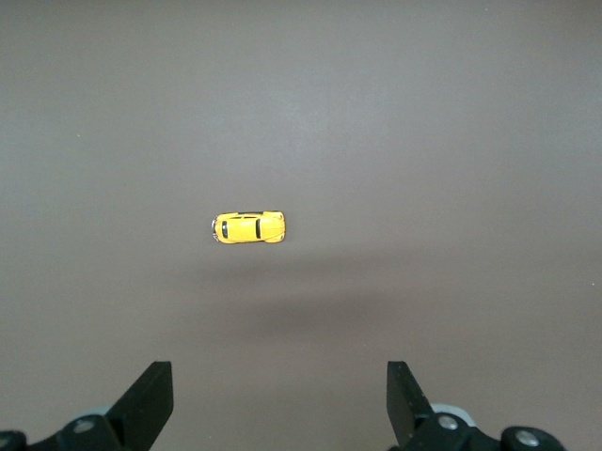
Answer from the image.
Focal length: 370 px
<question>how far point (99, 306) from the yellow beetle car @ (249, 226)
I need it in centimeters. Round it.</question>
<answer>Approx. 29cm</answer>
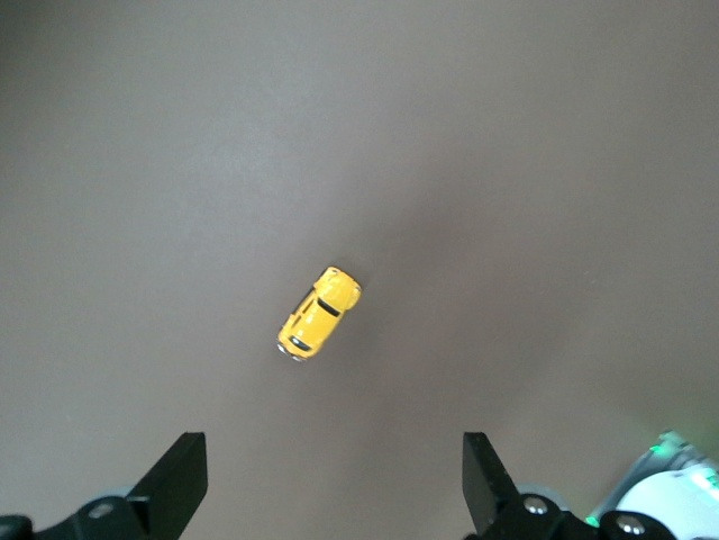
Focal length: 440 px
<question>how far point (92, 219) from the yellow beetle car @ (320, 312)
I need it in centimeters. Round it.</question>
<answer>Approx. 25cm</answer>
